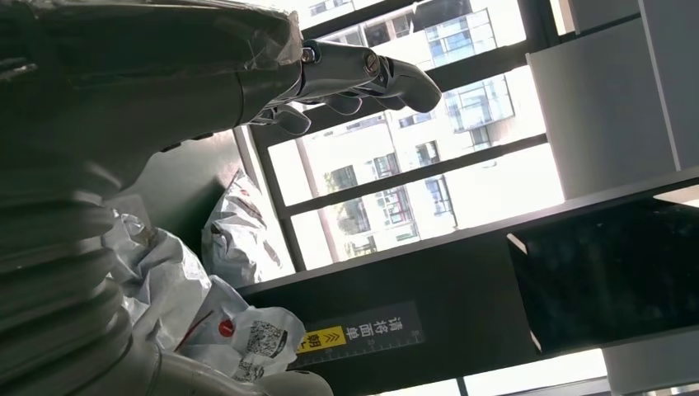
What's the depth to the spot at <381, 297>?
410 mm
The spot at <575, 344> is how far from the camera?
392 mm
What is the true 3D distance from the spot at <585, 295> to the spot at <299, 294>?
321 mm
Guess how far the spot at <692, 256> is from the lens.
368 mm
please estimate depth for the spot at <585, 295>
387 mm
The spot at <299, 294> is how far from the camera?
421 mm
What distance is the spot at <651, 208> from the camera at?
366 mm
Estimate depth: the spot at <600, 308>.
386 mm
